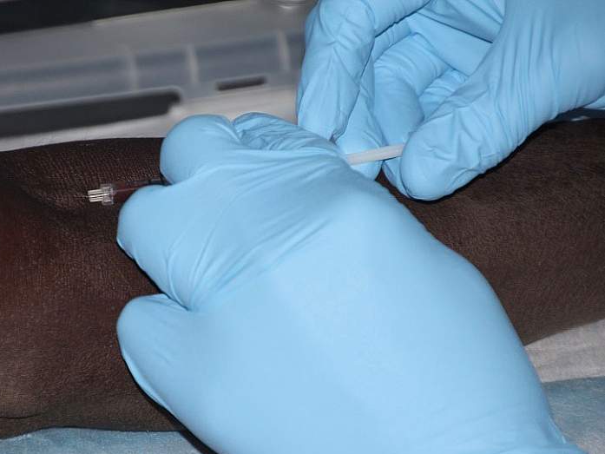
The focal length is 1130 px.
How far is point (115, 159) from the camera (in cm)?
42.1
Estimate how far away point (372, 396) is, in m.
0.35
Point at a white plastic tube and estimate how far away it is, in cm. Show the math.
Location: (376, 154)
Endpoints: (347, 161), (404, 148)
Apparent span = √((404 − 347)² + (161 − 148)²) = 58 px
Physical span ≈ 2.1 cm
Distance = focal length × physical span ÷ apparent span = 1130 × 2.1 ÷ 58 = 40.9 cm
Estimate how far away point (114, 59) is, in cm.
51.6
